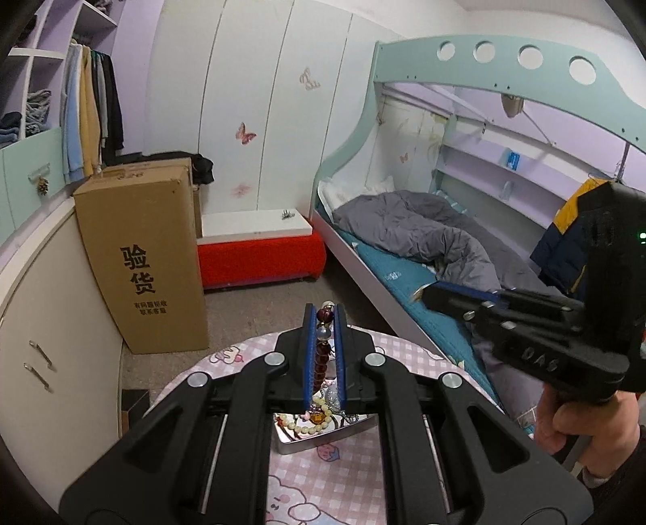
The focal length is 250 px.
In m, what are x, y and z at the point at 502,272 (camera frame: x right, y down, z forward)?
(0.914, 0.121, 1.044)

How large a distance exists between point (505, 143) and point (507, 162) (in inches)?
6.92

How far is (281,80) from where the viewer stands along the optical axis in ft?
3.901

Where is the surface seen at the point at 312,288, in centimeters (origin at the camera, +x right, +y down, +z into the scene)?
(-8.0, 25.2, 159.7)

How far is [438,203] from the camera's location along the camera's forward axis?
1.575m

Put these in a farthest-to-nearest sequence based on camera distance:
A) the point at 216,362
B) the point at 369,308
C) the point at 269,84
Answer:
1. the point at 369,308
2. the point at 269,84
3. the point at 216,362

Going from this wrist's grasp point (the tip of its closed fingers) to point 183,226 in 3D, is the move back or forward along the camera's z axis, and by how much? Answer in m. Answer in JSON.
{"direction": "forward", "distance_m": 0.619}

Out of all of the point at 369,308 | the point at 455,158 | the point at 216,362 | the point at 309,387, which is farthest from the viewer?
the point at 455,158

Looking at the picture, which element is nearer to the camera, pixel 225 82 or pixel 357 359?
pixel 357 359

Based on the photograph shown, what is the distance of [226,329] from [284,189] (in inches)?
36.72

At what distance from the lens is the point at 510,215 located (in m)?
1.442

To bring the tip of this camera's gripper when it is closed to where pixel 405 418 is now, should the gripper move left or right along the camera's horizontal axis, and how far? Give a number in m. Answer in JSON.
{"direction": "right", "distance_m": 0.022}

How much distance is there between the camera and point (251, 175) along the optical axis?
1441 mm

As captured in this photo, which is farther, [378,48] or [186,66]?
[378,48]

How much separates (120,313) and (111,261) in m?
0.267

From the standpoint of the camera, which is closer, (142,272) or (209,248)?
(142,272)

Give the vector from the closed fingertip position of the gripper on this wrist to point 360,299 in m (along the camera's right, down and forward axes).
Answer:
(0.229, 0.290, 1.444)

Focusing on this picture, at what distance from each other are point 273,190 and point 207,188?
0.430 m

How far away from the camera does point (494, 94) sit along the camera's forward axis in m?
1.333

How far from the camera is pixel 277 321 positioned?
51.79 inches

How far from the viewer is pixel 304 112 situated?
1354 millimetres

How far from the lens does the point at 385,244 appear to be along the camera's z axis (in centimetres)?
126.4

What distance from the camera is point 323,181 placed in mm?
1619

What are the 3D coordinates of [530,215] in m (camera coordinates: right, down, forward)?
(1.388, -0.226, 1.249)

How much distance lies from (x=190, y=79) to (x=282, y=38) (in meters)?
0.567

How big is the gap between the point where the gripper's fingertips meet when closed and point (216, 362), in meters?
0.283

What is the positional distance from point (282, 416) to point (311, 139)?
1507 mm
